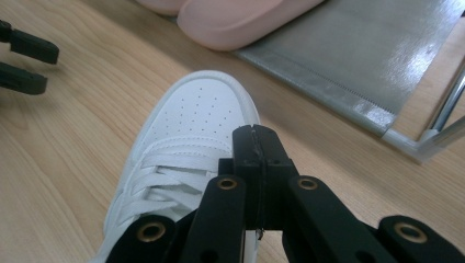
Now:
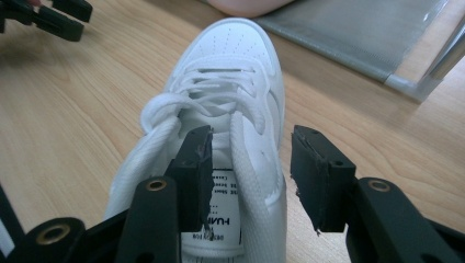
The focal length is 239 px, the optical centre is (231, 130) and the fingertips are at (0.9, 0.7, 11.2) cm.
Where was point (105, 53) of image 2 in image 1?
[71, 94]
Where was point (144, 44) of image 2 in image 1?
[113, 81]
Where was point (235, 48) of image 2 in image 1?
[205, 122]
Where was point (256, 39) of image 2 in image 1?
[231, 104]
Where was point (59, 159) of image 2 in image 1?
[13, 236]
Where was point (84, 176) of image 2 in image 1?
[41, 260]
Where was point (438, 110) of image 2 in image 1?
[439, 172]
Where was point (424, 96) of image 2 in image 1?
[426, 158]
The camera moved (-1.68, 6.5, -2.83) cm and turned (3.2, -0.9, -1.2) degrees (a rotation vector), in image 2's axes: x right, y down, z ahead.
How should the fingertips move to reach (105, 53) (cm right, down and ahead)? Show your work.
In image 1: (71, 94)
Lens distortion: small
Without the rotation = (71, 94) rotated by (-3.2, 0.9, 1.2) degrees = (78, 105)
Disparity in y = 105 - 53 = 52 px
Pixels from centre = 105 - 130 = -25 px
Depth = (focal length · move down - pixels from centre · move ahead) / disparity = (239 · 6.5 - (-25) · (-2.83)) / 52 = (1553.5 - 70.75) / 52 = 1482.75 / 52 = 28.5 cm
Right of the camera ≈ -15.2 cm
Down from the camera ≈ -9.4 cm
From the fingertips = (right, down, depth) - fingertips = (-15.2, -9.4, 28.5) - (0.9, 0.7, 11.2) = (-16.1, -10.1, 17.3) cm
Between the fingers? no
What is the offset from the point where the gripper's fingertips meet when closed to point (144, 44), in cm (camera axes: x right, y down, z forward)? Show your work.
In image 1: (113, 81)
Lens distortion: small
Without the rotation = (113, 81) rotated by (-3.2, 0.9, 1.2) degrees = (120, 93)
Disparity in y = 93 - 44 = 49 px
Pixels from centre = 93 - 130 = -37 px
Depth = (focal length · move down - pixels from centre · move ahead) / disparity = (239 · 6.5 - (-37) · (-2.83)) / 49 = (1553.5 - 104.71) / 49 = 1448.79 / 49 = 29.6 cm
Right of the camera ≈ -10.9 cm
Down from the camera ≈ -10.8 cm
From the fingertips = (right, down, depth) - fingertips = (-10.9, -10.8, 29.6) - (0.9, 0.7, 11.2) = (-11.8, -11.5, 18.4) cm
Between the fingers? no
